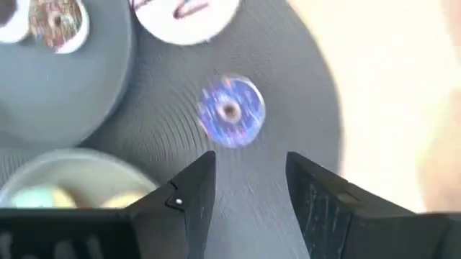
- distance, fingertips to the chocolate donut at (55, 16) (inches): 8
